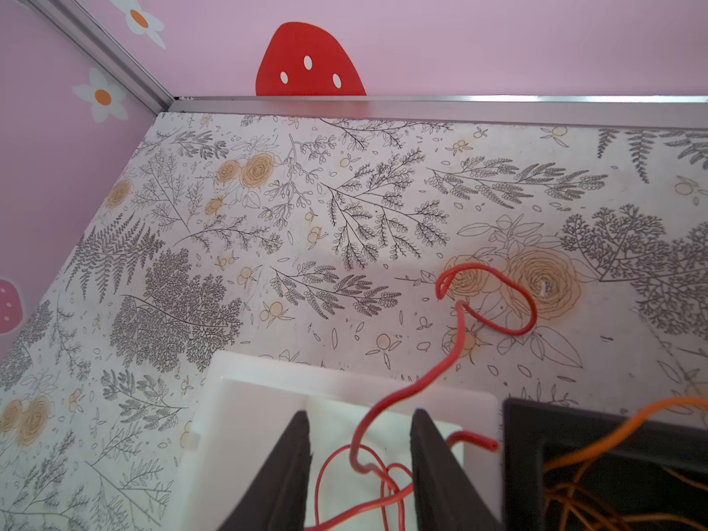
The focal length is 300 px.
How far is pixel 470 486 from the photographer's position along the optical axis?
65mm

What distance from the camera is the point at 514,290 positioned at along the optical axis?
174mm

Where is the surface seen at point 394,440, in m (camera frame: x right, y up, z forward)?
(0.023, -0.092, 0.170)

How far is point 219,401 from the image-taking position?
0.437 ft

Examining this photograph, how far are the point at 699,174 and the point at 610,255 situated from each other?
65 mm

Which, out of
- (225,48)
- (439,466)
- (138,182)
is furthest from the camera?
(138,182)

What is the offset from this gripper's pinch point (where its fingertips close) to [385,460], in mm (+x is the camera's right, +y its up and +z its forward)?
(17, -54, 73)

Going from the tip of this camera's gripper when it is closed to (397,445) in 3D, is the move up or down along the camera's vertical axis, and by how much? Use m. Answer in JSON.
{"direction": "down", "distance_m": 0.046}

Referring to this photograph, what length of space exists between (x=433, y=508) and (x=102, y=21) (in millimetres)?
554

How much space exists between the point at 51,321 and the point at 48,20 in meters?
0.328

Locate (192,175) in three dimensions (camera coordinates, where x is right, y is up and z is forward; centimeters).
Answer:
(-18.2, 9.5, 33.7)

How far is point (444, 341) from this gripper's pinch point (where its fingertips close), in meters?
0.099

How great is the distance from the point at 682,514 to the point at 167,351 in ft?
1.064

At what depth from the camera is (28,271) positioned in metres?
0.393

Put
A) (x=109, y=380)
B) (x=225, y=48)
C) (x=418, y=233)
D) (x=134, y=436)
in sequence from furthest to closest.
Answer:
1. (x=225, y=48)
2. (x=109, y=380)
3. (x=134, y=436)
4. (x=418, y=233)

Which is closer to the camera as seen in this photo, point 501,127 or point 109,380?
point 501,127

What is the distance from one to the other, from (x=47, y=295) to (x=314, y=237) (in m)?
0.350

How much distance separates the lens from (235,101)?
0.375 m

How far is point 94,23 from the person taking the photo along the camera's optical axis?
0.368 m

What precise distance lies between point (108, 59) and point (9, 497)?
18.02 inches

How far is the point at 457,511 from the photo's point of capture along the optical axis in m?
0.059

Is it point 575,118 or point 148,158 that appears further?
point 148,158

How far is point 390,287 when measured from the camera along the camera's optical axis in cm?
20.4

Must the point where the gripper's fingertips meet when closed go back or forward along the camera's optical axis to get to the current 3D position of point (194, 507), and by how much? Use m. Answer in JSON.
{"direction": "forward", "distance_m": 0.029}

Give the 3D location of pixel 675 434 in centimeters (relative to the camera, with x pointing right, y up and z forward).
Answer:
(8.4, -4.1, 7.7)

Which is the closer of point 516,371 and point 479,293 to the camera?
point 516,371

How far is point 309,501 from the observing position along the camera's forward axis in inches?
6.96
